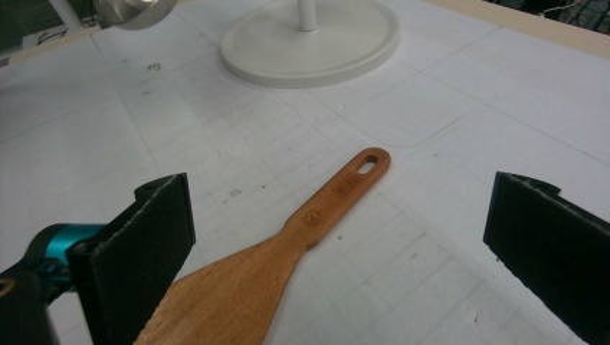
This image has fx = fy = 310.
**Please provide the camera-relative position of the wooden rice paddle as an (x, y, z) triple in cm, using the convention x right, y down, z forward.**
(-4.8, 7.4, 16.8)

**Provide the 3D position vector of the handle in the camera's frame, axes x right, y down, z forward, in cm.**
(0.8, 2.9, 19.6)

